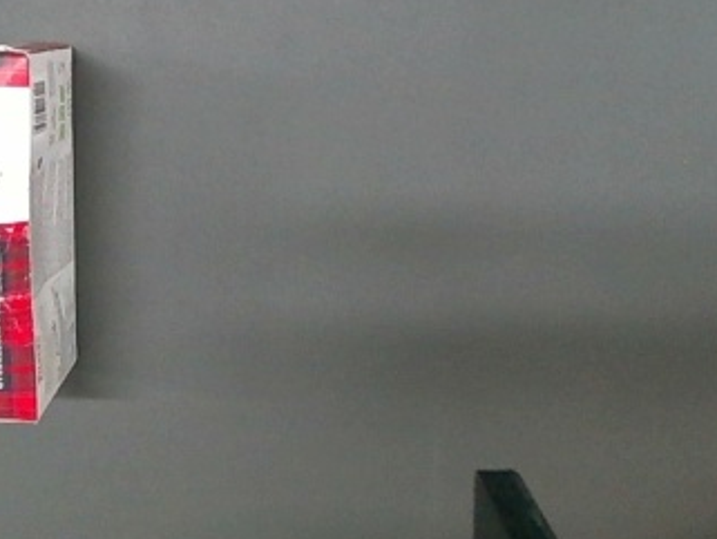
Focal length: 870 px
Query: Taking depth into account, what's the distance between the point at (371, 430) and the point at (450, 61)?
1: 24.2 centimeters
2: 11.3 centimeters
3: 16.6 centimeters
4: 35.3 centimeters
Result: 1
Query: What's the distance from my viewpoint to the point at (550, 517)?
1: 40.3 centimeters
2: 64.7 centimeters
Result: 2
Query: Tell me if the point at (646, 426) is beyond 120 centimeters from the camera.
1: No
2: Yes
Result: 1
